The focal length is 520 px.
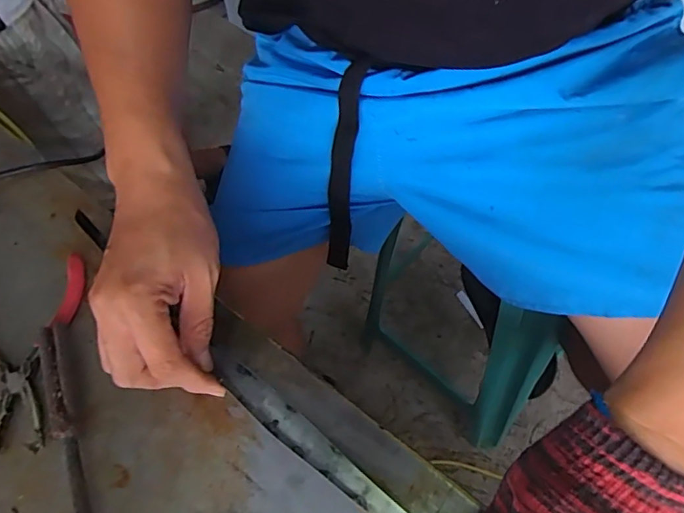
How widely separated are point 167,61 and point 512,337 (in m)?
0.51

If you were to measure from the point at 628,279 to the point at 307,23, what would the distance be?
0.34 meters

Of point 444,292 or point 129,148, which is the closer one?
point 129,148

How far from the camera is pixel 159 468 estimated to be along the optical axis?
1.198 feet

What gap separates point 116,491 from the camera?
1.191ft

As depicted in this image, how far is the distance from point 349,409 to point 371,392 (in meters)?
0.77

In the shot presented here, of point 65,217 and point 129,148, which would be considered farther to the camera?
point 65,217

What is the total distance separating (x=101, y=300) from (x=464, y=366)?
0.93 metres

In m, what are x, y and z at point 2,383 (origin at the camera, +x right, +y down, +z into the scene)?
(-0.248, 0.094, 0.392)

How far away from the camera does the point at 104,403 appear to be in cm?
39.0

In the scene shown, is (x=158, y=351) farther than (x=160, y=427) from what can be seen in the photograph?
No

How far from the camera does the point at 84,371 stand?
39.7 centimetres

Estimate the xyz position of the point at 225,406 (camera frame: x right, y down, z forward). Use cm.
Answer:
(-8.4, 10.9, 37.8)

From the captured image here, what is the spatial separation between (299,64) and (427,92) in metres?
0.12

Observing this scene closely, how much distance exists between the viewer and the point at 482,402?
0.85 metres

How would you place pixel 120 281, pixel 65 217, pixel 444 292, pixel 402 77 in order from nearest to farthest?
pixel 120 281 < pixel 402 77 < pixel 65 217 < pixel 444 292

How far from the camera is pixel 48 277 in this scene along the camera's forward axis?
0.45 m

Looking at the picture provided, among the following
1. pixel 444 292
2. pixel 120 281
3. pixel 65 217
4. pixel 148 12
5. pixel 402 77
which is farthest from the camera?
pixel 444 292

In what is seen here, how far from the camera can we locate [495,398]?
837mm

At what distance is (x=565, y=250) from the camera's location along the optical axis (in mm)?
413

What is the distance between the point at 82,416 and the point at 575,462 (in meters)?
0.33

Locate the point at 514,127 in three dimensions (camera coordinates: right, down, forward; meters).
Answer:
(0.141, -0.105, 0.414)

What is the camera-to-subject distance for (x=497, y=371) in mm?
759
